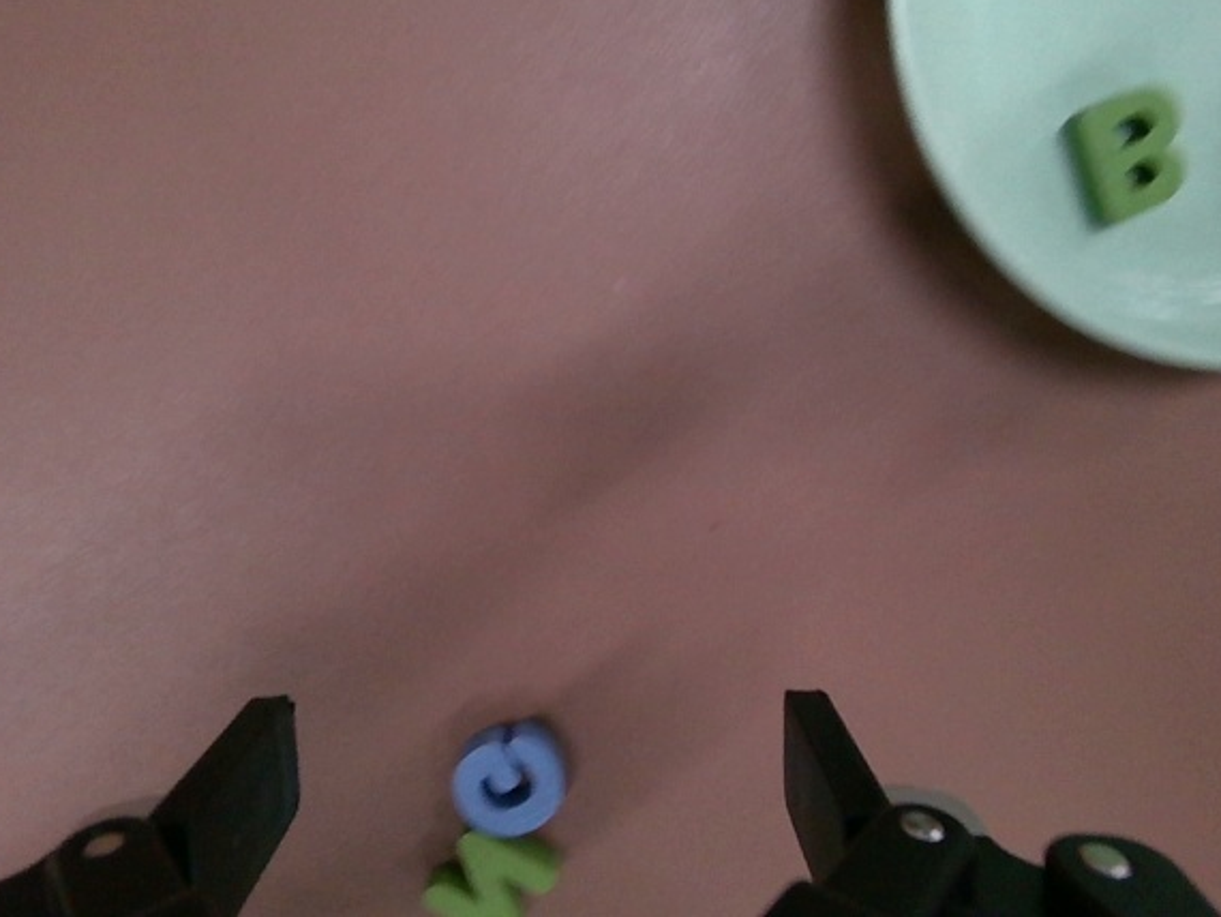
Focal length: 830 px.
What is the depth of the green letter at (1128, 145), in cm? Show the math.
Physical span: about 3.0 cm
Opposite edges: (1111, 100), (1151, 206)
Span in pixels = sqrt((1151 - 1111)^2 + (206 - 100)^2) = 113 px
Distance = focal length * physical span / span in pixels = 830 * 3.0 / 113 = 22.0 cm
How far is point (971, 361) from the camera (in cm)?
23.2
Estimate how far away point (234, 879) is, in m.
0.123
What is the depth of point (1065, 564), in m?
0.244
